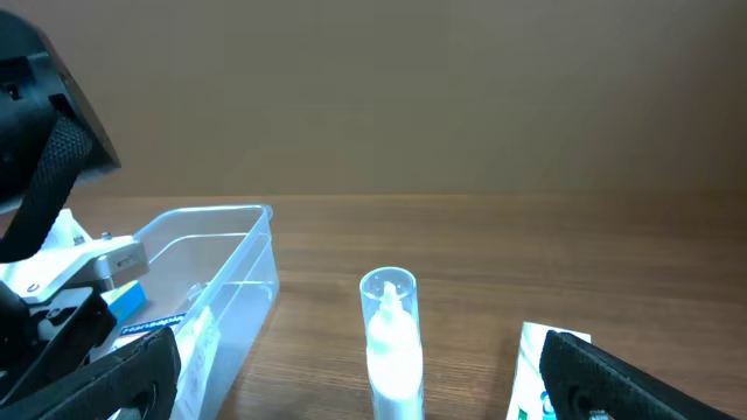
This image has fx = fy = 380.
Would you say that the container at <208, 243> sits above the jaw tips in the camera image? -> yes
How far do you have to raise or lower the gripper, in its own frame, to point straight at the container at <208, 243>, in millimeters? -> 140 millimeters down
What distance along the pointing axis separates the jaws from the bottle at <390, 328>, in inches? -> about 2.9 inches
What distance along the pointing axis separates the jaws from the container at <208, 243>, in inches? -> about 11.7 inches
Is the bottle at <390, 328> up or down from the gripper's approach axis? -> down
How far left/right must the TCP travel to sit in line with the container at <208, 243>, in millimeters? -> 183 millimeters to the left
